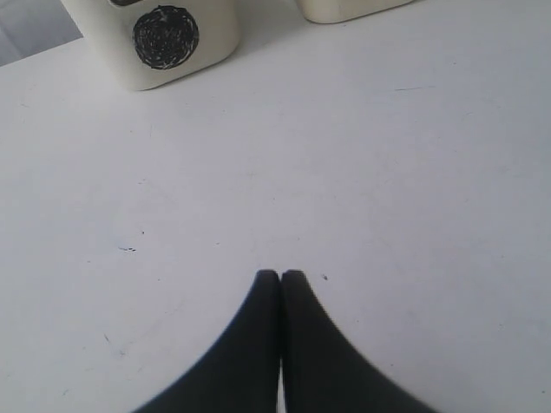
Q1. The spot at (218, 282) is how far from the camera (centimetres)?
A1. 28.3cm

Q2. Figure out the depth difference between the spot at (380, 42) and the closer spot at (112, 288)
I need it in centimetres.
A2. 14.3cm

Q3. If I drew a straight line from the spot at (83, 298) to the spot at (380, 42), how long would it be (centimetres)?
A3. 36.4cm

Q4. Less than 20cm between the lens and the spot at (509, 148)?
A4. nope

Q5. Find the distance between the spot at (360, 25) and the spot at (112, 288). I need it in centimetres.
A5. 37.5cm

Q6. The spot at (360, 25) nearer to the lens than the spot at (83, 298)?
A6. nope

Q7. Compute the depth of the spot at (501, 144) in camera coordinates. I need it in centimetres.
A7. 31.2cm

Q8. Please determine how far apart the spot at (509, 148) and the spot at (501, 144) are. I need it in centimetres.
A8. 0.7cm

